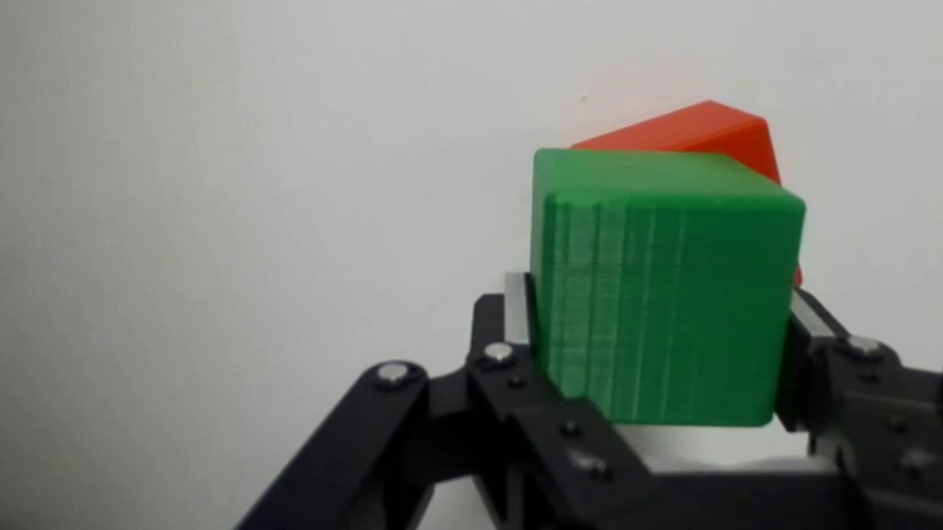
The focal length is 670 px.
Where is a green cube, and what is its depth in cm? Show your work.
Pixel: (665, 228)
Edges: (534, 283), (790, 292)
Size in pixels = sqrt((790 - 534)^2 + (292 - 283)^2) = 256 px
Actual size: about 5.2 cm
Distance = focal length * actual size / size in pixels = 670 * 5.2 / 256 = 13.6 cm
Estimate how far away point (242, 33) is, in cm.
21.3
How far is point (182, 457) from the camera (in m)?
0.257
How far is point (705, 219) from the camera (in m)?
0.132
